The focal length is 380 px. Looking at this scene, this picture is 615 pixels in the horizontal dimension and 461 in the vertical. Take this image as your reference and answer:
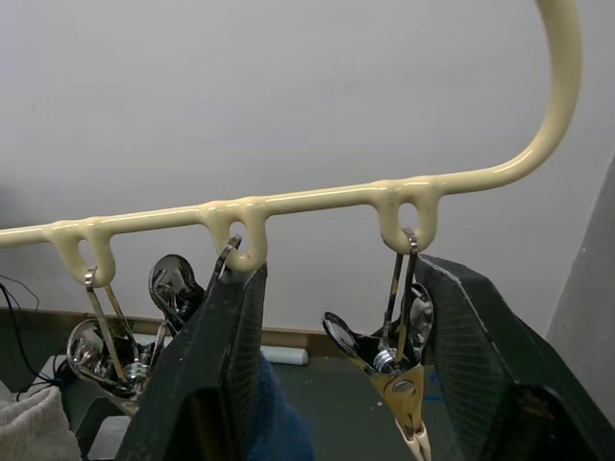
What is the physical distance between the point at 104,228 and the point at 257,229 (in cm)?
4.4

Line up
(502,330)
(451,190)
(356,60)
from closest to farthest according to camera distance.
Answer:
(502,330)
(451,190)
(356,60)

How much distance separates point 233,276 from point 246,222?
16 millimetres

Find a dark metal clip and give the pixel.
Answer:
(400,355)

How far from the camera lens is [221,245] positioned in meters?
0.096

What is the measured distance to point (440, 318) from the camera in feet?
0.274

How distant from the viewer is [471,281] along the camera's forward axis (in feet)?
0.258

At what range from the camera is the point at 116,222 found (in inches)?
4.07

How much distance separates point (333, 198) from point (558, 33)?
0.191 feet

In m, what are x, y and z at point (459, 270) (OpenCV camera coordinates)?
(0.034, 0.009, 0.084)

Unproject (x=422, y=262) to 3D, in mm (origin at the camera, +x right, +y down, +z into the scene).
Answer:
(28, 9, 95)

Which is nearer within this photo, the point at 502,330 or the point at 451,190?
the point at 502,330

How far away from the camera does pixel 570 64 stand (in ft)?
0.266

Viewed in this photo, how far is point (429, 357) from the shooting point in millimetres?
104

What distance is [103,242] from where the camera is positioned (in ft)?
0.343

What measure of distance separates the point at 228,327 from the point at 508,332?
50mm

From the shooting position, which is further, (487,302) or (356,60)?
(356,60)

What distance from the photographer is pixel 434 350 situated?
84 millimetres

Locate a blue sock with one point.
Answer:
(274, 419)
